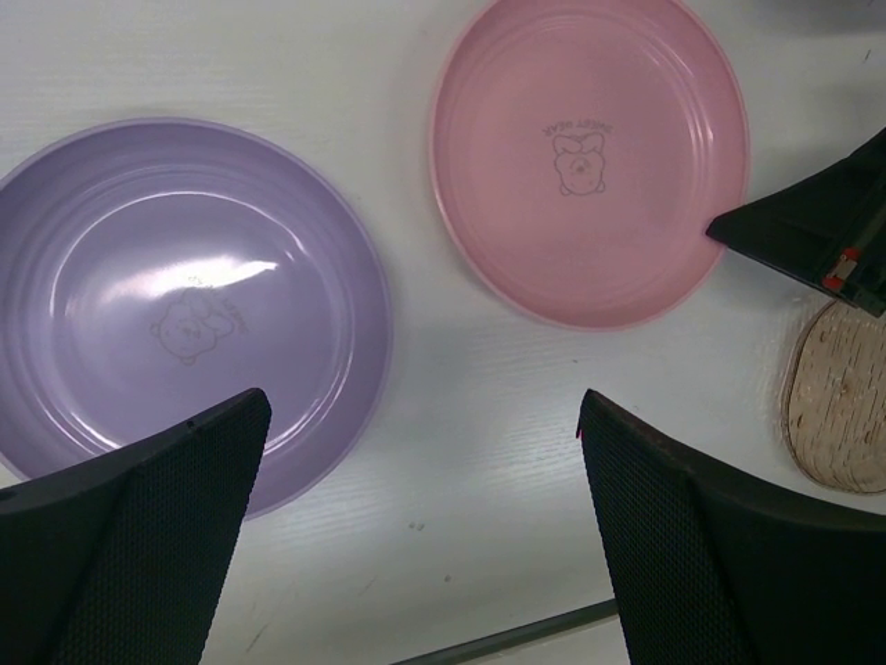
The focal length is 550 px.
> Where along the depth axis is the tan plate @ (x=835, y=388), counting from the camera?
38.9 cm
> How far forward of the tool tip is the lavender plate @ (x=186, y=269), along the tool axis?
12.0 cm
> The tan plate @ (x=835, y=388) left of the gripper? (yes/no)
no
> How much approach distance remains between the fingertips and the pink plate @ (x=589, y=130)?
22.1 cm
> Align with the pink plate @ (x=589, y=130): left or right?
right
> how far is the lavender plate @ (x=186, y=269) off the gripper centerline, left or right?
12.7 cm left
